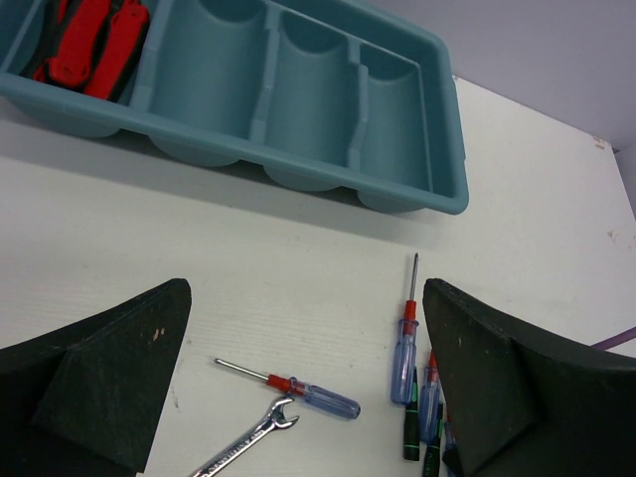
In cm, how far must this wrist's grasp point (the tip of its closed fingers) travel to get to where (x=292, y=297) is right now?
27.9

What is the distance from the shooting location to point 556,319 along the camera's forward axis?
0.582m

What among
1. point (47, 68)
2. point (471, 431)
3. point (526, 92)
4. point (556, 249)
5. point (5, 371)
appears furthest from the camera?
point (526, 92)

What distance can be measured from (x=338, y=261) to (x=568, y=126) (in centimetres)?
67.5

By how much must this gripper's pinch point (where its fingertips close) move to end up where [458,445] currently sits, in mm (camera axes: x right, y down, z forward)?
(47, 43, -36)

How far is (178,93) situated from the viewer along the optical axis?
1.456ft

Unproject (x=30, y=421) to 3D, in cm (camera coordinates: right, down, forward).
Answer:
(-5.2, 3.2, 6.9)

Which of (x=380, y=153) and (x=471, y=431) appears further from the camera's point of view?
(x=380, y=153)

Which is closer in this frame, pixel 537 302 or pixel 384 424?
pixel 384 424

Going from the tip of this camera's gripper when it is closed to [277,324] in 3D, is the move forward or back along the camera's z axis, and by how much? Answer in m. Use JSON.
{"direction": "forward", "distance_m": 0.258}

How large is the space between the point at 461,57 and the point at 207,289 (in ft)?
1.958

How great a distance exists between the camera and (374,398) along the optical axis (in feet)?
1.382

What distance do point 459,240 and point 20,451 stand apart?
0.553 m

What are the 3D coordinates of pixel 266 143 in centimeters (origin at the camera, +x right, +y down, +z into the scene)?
(-6.4, -12.0, 46.6)

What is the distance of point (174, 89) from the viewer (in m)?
0.440

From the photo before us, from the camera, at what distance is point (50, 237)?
351 millimetres

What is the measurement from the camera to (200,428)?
0.345m

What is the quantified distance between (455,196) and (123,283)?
1.219 feet

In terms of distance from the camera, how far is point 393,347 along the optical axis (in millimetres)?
453

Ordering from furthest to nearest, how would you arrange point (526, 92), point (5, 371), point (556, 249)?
1. point (526, 92)
2. point (556, 249)
3. point (5, 371)

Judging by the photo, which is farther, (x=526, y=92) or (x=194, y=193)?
(x=526, y=92)

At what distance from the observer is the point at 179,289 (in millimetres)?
139

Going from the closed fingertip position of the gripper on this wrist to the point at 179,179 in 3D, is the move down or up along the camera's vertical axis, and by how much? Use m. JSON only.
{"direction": "up", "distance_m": 0.086}

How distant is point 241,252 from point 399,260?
8.07 inches

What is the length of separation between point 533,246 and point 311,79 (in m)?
0.435

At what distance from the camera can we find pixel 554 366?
66 millimetres

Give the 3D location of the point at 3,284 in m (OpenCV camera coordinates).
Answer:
(-0.269, 0.035, 0.325)
